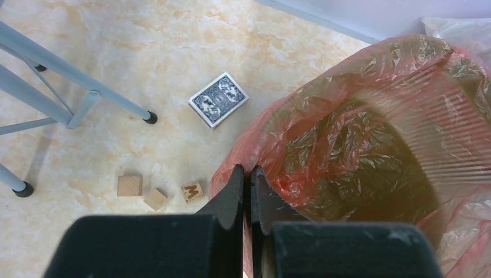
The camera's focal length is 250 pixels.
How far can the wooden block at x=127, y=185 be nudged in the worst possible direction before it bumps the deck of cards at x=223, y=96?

13.3 cm

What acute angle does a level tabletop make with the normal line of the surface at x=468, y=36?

40 deg

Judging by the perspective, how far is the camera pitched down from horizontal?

72 deg

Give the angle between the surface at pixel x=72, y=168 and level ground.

0 deg

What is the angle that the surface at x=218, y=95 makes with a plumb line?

89 deg

